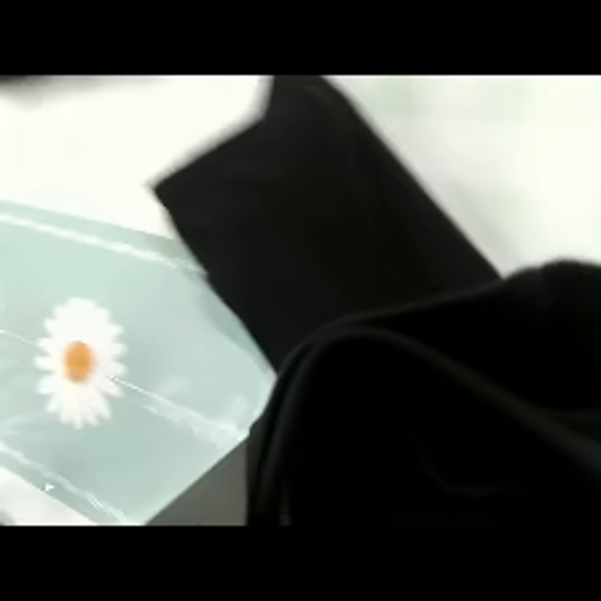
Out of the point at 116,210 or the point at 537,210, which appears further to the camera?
the point at 116,210

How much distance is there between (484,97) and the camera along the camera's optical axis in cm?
40.1

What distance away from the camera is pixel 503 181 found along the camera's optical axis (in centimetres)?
39.5

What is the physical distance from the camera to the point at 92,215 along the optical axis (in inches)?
21.26

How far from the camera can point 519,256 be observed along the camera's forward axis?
386mm

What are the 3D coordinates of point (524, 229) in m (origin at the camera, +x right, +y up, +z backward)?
(0.166, 0.066, -0.387)

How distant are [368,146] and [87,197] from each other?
0.259 meters

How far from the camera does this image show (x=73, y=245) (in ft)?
1.794

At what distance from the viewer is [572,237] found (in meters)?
0.373

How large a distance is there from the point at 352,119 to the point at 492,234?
5.05 inches

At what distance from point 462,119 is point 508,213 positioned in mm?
71

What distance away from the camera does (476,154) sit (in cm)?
40.3

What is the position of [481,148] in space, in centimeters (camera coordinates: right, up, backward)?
(14.4, 12.1, -40.2)

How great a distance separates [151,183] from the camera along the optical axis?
509 millimetres

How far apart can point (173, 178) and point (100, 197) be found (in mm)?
81

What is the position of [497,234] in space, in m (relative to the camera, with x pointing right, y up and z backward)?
(0.151, 0.063, -0.394)

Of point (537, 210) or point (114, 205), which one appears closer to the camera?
point (537, 210)

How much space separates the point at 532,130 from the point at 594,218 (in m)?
0.068

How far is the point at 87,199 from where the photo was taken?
54.6 centimetres

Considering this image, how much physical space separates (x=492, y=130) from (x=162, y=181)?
253mm

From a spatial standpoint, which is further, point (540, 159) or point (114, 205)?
point (114, 205)
